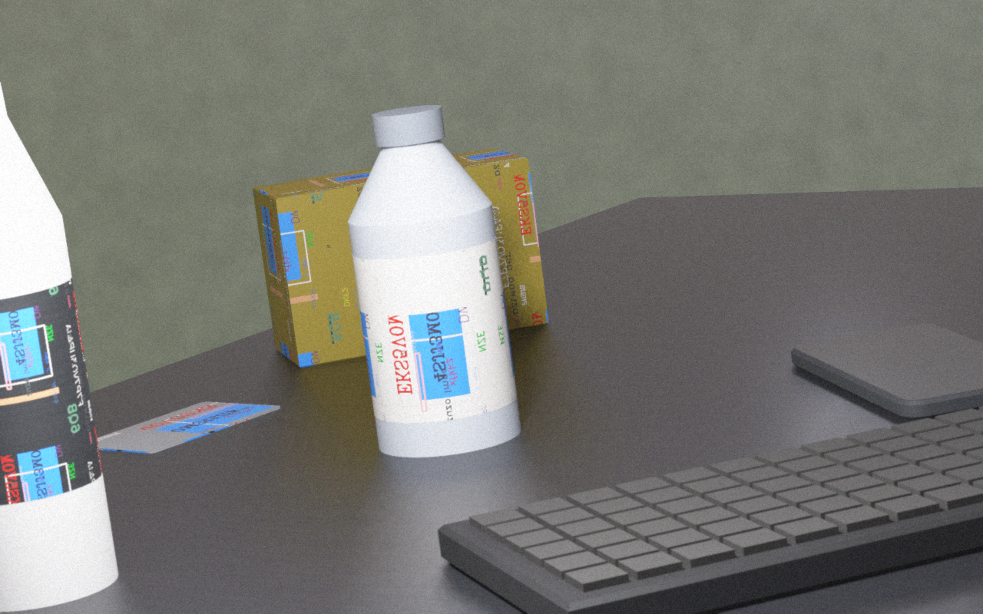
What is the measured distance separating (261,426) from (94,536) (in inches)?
10.15

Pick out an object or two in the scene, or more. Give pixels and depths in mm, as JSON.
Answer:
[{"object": "bottle", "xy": [431, 295], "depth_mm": 1146}]

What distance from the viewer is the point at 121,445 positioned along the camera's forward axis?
1257 millimetres

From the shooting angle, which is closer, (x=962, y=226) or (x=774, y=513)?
(x=774, y=513)

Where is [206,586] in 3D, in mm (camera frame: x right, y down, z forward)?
(-104, 102, 999)

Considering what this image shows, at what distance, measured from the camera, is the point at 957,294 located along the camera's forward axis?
4.470ft

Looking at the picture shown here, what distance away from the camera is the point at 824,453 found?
39.78 inches

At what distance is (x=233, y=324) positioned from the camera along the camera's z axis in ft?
14.790

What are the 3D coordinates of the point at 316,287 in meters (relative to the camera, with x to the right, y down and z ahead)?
(-0.089, -0.010, 1.387)

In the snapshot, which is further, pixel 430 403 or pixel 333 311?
pixel 333 311

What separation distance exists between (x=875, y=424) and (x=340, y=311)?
365 mm

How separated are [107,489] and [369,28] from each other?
3.235 m

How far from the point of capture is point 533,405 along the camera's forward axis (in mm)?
1233

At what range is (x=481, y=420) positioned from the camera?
1.159m

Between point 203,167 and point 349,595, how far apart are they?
3.542m

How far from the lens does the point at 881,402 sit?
1136 millimetres

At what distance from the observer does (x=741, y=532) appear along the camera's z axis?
36.13 inches

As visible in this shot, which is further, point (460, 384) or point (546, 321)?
point (546, 321)
